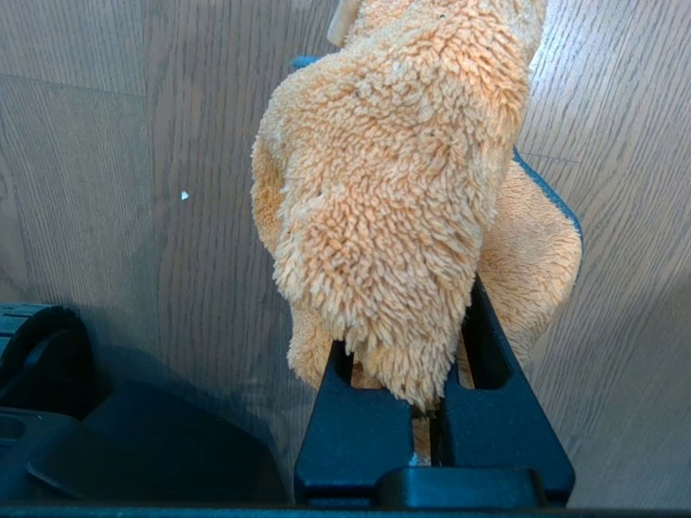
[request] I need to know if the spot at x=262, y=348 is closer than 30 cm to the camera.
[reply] no
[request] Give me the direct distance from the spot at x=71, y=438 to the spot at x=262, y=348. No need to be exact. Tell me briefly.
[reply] Roughly 21 cm in a straight line.
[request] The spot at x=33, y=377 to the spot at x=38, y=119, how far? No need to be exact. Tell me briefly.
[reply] Roughly 23 cm in a straight line.
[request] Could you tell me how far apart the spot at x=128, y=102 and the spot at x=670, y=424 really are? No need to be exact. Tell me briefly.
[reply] Around 66 cm.
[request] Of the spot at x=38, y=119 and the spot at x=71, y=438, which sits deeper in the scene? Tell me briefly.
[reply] My answer is the spot at x=38, y=119.
